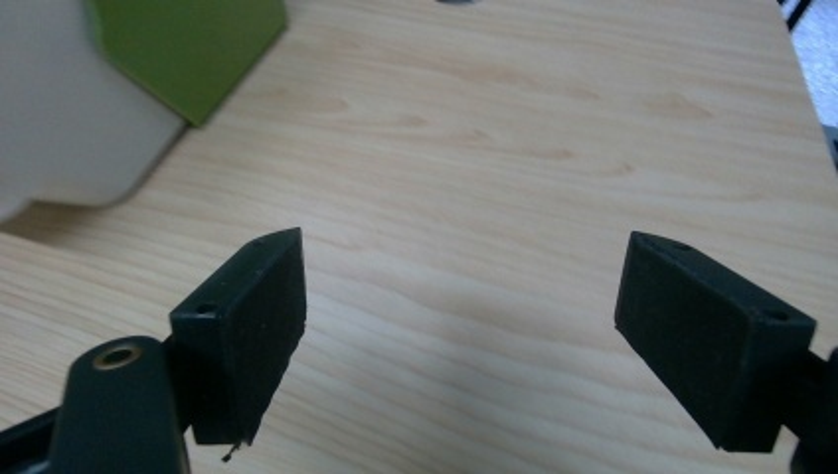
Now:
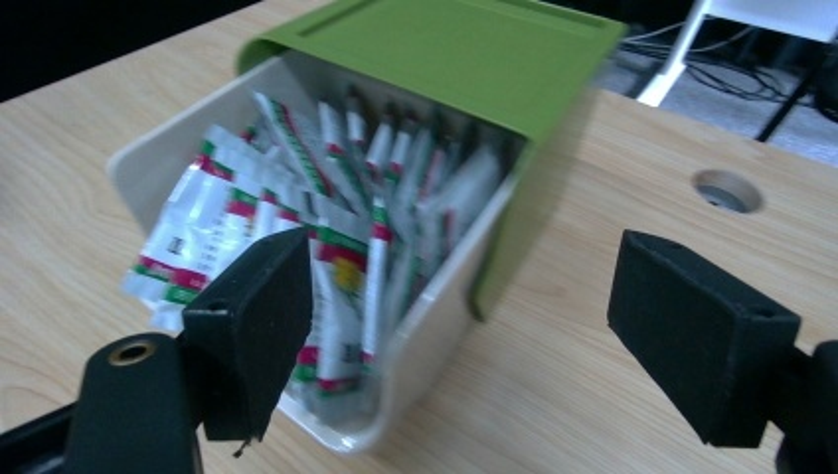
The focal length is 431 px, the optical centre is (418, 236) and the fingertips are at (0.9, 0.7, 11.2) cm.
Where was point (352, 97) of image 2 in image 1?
out of view
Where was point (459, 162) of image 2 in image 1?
out of view
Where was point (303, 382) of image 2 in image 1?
out of view
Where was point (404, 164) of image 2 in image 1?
out of view
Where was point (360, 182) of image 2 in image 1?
out of view
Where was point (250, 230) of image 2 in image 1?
out of view
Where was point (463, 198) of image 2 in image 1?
out of view
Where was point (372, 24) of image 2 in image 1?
out of view
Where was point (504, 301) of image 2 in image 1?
[226, 109]
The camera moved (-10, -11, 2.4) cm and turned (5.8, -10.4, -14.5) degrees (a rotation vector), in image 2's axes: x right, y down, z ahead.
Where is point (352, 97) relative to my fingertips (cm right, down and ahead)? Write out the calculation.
Match in image 1: out of view, so can't triangulate
Depth ≈ 23.5 cm
Right of the camera = (x − centre x) × depth / focal length = (352 − 418) × 23.5 / 431 = -3.6 cm
Down from the camera = (y − centre y) × depth / focal length = (97 − 236) × 23.5 / 431 = -7.6 cm
Offset = (right, down, depth) − fingertips = (-3.6, -7.6, 23.5) − (0.9, 0.7, 11.2) = (-4.5, -8.3, 12.3) cm
Would closing now pinch that exact spot? no
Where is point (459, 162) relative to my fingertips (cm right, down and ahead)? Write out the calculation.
Match in image 1: out of view, so can't triangulate
Depth ≈ 19.6 cm
Right of the camera = (x − centre x) × depth / focal length = (459 − 418) × 19.6 / 431 = 1.9 cm
Down from the camera = (y − centre y) × depth / focal length = (162 − 236) × 19.6 / 431 = -3.4 cm
Offset = (right, down, depth) − fingertips = (1.9, -3.4, 19.6) − (0.9, 0.7, 11.2) = (1.0, -4.1, 8.4) cm
Would closing now pinch that exact spot? no
